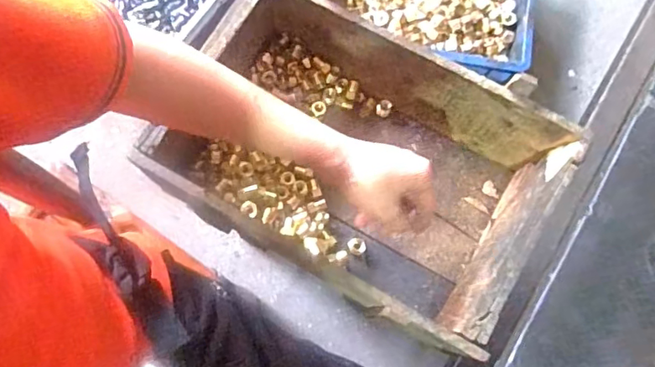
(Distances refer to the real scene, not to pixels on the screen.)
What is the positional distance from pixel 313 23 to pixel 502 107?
0.209 metres

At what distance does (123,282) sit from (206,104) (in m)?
0.186

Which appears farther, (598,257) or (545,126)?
(545,126)

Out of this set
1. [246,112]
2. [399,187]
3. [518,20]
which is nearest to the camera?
[246,112]

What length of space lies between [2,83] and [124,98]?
0.476 ft

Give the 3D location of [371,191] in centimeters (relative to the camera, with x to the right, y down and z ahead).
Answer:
(3.6, 0.6, 43.9)

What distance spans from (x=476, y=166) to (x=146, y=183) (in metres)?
0.638

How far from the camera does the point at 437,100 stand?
577 mm

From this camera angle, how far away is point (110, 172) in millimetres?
1010

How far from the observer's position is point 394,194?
45.2 centimetres

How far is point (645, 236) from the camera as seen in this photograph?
42.2cm

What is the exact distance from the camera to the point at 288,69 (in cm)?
61.2

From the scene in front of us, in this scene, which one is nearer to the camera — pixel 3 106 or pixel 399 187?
pixel 3 106

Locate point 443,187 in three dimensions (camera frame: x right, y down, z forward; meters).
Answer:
(0.135, 0.004, 0.635)

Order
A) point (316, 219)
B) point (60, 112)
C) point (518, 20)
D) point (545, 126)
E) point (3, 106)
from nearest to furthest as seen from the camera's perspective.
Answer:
1. point (3, 106)
2. point (60, 112)
3. point (545, 126)
4. point (316, 219)
5. point (518, 20)

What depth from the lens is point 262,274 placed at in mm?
989

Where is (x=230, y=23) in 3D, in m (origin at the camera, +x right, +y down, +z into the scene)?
(-0.094, -0.155, 0.508)

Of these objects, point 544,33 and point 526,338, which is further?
point 544,33

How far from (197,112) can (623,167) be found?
0.338m

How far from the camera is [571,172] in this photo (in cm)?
48.9

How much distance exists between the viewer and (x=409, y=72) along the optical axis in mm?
556

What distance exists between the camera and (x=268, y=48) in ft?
2.040

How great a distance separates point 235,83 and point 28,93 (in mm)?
165
